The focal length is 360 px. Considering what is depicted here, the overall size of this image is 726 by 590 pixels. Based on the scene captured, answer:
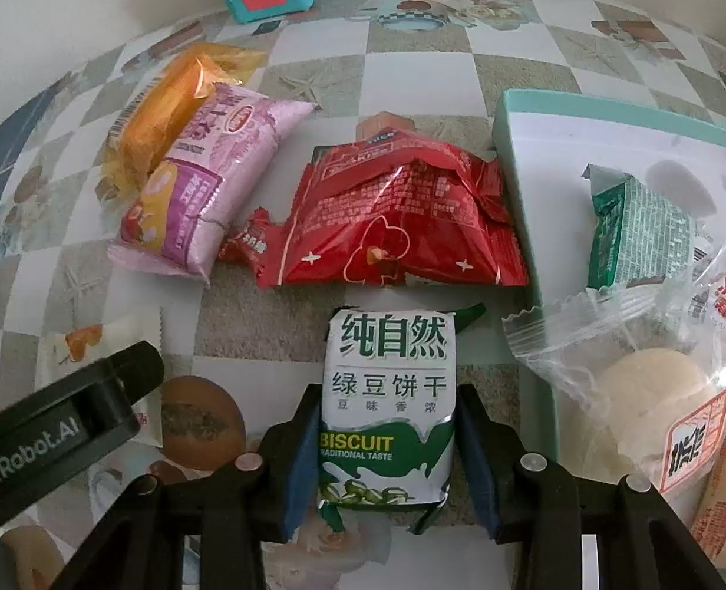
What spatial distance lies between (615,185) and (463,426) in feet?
0.38

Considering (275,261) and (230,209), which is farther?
(230,209)

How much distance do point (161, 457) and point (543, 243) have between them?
187mm

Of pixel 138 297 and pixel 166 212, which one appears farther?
pixel 138 297

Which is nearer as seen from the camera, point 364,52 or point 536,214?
point 536,214

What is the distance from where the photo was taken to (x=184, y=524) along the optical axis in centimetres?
6.3

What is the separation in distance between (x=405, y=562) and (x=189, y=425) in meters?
0.10

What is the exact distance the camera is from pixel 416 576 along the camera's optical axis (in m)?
0.10

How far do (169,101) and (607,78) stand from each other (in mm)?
268

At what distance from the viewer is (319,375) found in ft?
0.44

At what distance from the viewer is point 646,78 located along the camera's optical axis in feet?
0.55

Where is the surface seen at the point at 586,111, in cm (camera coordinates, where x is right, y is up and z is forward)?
(10.4, 8.8, 13.1)

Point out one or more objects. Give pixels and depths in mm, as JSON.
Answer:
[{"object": "green-and-white biscuit pack", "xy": [389, 406], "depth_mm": 103}]

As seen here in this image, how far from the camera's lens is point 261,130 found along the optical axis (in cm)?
14.1

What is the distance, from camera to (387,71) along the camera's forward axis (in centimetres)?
18.3

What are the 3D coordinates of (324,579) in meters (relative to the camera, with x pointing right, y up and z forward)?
(-0.017, -0.109, 0.107)

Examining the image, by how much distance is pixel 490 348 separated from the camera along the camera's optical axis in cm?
12.8

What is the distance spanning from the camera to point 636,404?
0.222ft
